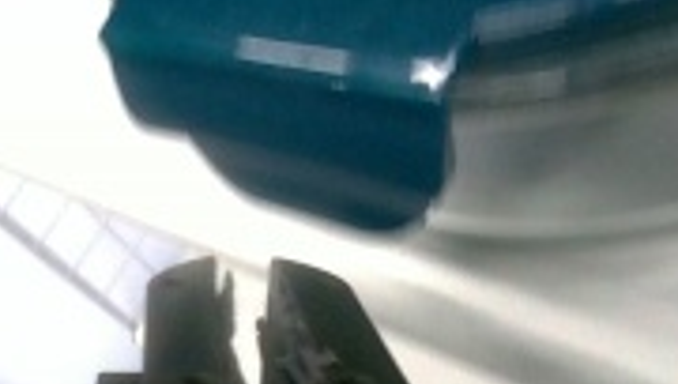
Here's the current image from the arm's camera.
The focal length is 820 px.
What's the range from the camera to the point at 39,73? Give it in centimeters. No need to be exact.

The depth is 23 centimeters.

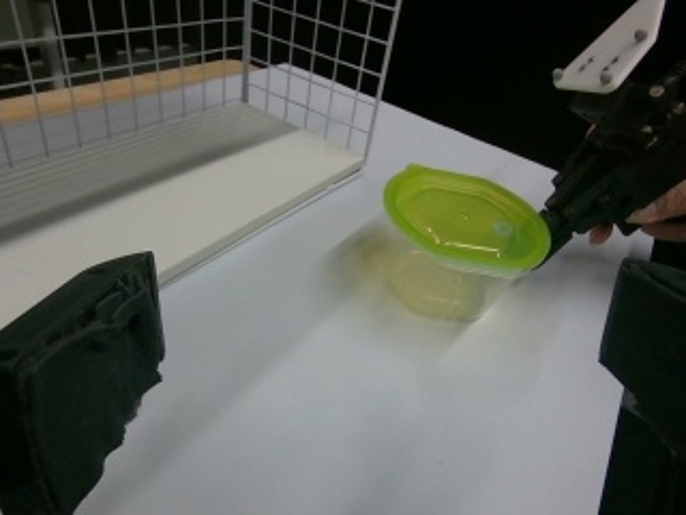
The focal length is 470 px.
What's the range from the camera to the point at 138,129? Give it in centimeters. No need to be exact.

The depth is 39 centimeters.

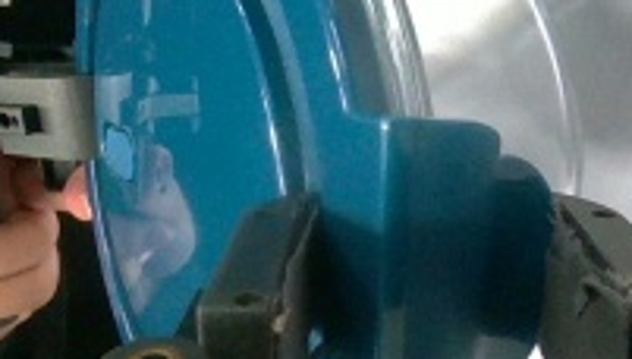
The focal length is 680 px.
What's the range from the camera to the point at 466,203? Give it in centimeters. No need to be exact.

The depth is 9 centimeters.

